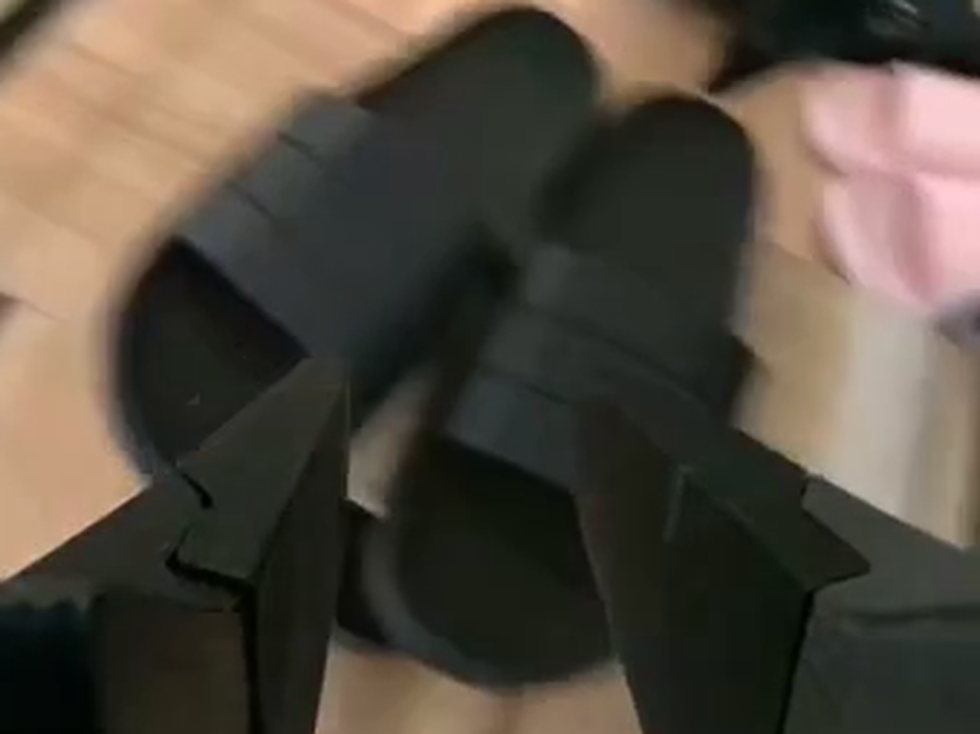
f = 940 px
Prompt: If a printer prints this photo starting from its bottom edge, which of the black slide located at 611,319 or the textured footbed located at 484,602 gets printed first?
Response: the textured footbed

Prompt: If you edit the photo so the black slide located at 611,319 and the strap located at 336,226 trade places, would the black slide located at 611,319 then be on the left or right of the strap located at 336,226?
Response: left

Prompt: Seen from the camera, which direction should I sweep my arm to get from the black slide located at 611,319 over to the strap located at 336,226: right or left?
Response: left

Prompt: If fog creeps into the image from the bottom edge, which of the strap located at 336,226 or the textured footbed located at 484,602 is swallowed first?
Response: the textured footbed

